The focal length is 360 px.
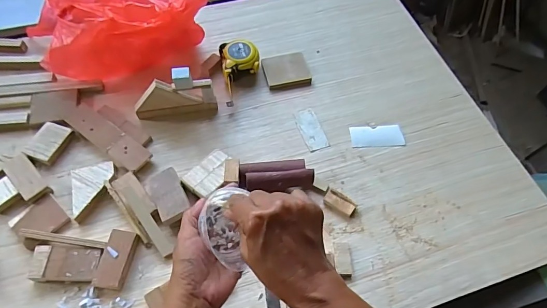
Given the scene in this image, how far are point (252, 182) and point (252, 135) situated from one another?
11.8 cm

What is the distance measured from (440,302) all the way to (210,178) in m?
0.362

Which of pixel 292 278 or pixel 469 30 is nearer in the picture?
pixel 292 278

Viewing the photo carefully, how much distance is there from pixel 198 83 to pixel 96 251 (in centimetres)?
28.5

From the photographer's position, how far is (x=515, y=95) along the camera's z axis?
1630 millimetres

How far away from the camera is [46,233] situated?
1.638 feet

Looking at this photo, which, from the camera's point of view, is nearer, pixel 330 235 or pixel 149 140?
pixel 330 235

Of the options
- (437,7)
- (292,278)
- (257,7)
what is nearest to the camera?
(292,278)

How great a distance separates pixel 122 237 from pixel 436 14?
179.6cm

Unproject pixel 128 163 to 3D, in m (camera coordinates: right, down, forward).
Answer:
(-0.225, 0.014, 0.561)

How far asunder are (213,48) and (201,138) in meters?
0.204

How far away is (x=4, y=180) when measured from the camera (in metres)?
0.535

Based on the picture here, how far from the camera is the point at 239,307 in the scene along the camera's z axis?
0.473m

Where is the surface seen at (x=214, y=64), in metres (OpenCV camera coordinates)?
(-0.107, -0.163, 0.658)

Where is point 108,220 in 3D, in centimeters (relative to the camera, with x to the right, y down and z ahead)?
(-24.0, 9.6, 52.5)

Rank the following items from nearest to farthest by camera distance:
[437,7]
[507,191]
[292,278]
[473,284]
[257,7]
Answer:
[292,278], [473,284], [507,191], [257,7], [437,7]

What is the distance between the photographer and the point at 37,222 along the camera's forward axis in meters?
0.513

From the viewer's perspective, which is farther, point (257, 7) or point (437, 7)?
point (437, 7)

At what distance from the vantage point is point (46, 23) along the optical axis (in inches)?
25.62

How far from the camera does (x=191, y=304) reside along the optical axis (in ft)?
1.111

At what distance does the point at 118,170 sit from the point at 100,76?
0.630 feet

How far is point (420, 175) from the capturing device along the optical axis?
58.0 centimetres

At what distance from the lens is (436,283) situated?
49.7 centimetres
